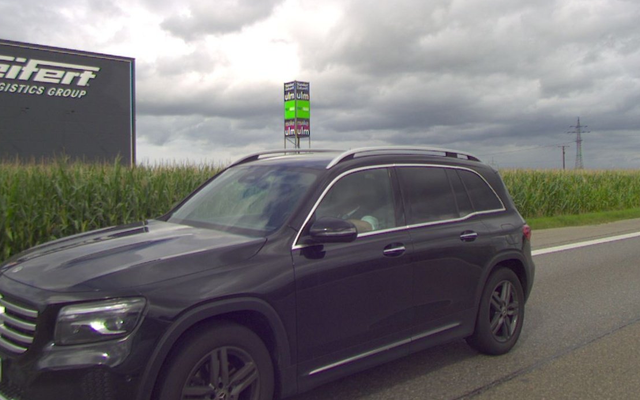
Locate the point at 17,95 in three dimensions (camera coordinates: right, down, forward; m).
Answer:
(-28.57, -9.47, 52.03)

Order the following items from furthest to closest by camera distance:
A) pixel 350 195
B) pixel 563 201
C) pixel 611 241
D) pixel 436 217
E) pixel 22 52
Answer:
pixel 22 52
pixel 563 201
pixel 611 241
pixel 350 195
pixel 436 217

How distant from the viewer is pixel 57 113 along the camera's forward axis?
54849 mm

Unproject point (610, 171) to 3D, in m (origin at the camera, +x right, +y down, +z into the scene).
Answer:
(17.92, -1.75, 36.41)

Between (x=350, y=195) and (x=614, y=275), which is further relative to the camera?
(x=614, y=275)

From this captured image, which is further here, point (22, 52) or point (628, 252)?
point (22, 52)

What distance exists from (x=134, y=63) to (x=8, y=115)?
557 inches

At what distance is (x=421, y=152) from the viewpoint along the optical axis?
15.2 feet

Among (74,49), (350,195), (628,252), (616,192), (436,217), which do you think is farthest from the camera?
(74,49)

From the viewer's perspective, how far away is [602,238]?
13.2m

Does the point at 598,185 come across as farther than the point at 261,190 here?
Yes

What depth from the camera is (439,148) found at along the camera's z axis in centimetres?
491

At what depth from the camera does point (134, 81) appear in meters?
60.3

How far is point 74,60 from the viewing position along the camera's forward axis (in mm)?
55733

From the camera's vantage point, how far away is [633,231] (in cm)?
1484

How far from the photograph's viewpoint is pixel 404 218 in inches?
153

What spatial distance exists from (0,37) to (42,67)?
172 inches

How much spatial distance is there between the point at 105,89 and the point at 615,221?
52119 mm

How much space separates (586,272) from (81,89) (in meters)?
56.4

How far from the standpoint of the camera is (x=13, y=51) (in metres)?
51.7

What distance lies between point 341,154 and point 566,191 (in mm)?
24570

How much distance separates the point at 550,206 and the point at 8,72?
48.2 meters

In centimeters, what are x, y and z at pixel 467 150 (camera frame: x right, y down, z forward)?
(130, -42, 512)
